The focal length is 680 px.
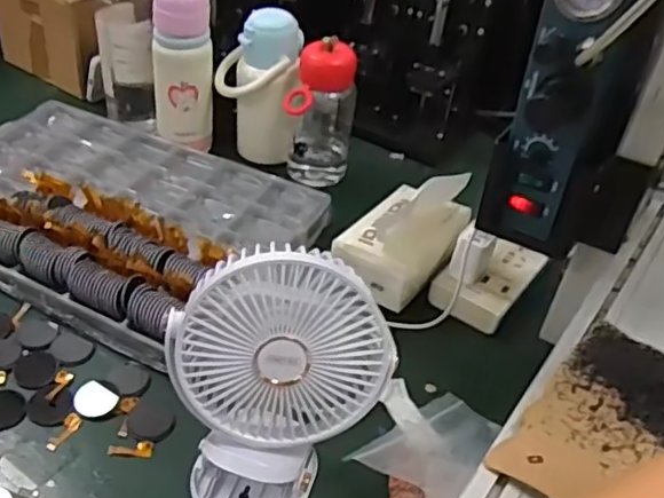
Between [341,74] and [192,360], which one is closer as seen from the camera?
[192,360]

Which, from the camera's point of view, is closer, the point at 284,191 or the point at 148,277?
the point at 148,277

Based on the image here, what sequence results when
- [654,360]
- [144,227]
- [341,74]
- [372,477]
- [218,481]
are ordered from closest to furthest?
1. [654,360]
2. [218,481]
3. [372,477]
4. [144,227]
5. [341,74]

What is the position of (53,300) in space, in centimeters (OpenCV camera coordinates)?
(-28.0, 5.1, 65.5)

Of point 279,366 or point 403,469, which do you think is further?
point 403,469

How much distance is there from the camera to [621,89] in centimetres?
52.7

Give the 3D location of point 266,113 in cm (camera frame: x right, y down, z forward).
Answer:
(-8.6, -17.0, 88.0)

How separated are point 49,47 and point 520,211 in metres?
0.802

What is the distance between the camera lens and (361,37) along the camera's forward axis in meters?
1.068

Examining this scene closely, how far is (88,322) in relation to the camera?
2.099 ft

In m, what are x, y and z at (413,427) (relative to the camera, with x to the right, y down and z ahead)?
(0.069, 0.154, 0.584)

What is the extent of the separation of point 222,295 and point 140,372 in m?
0.208

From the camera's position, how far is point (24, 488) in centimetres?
51.1

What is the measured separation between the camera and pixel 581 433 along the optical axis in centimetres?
41.9

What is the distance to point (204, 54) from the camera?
0.864 metres

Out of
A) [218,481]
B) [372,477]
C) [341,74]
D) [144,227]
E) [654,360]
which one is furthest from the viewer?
[341,74]

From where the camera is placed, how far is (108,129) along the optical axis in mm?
900

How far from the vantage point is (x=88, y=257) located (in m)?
0.666

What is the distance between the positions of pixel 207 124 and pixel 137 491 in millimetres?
539

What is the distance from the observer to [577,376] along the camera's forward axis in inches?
18.24

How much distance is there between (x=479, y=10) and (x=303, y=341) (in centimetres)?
60.0

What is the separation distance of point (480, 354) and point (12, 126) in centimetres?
67.9

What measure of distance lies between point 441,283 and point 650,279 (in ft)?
0.714
